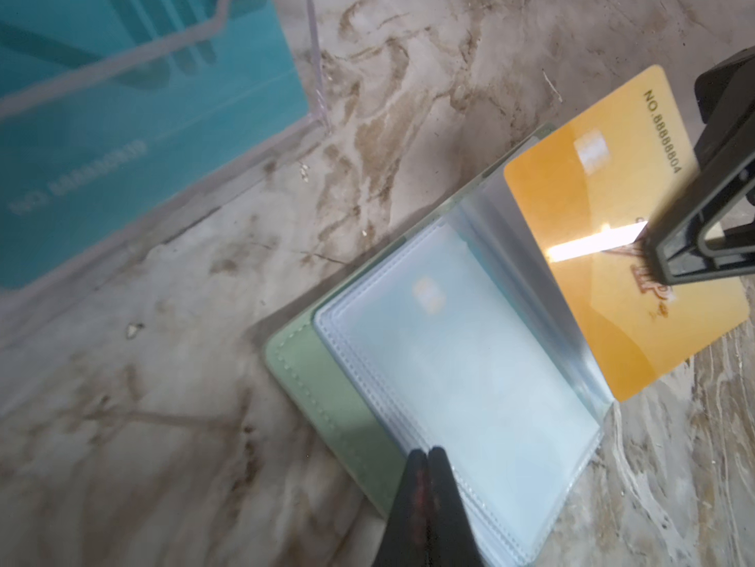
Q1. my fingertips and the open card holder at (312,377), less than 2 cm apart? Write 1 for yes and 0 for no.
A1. 0

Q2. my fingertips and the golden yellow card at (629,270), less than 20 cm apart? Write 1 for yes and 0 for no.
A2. 1

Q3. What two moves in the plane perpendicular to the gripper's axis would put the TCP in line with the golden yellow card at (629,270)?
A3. 6.5 cm to the right, 3.9 cm up

